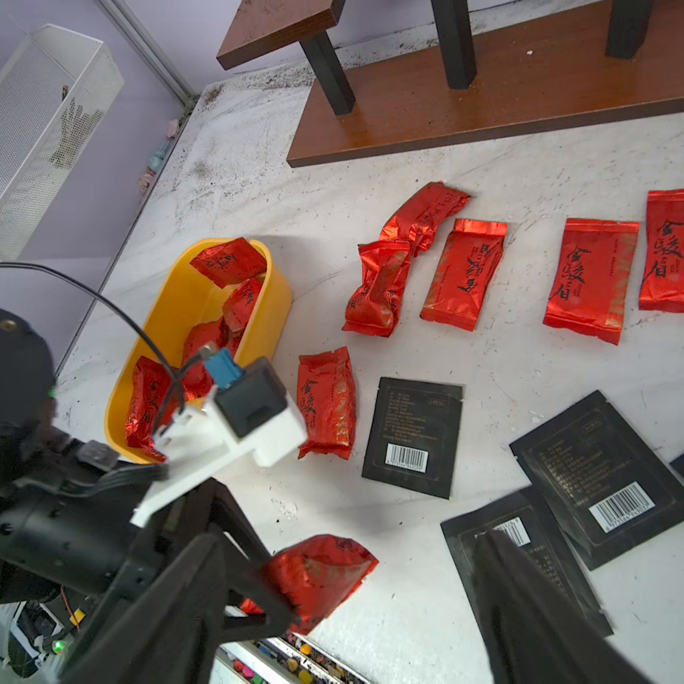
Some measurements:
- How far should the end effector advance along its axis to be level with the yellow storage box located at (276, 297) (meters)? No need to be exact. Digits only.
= 0.33
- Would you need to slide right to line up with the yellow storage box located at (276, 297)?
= No
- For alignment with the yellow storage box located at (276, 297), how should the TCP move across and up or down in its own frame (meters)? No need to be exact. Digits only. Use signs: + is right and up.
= -0.08, -0.06
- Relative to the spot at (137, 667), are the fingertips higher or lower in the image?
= Higher
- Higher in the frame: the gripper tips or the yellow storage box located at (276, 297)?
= The yellow storage box located at (276, 297)
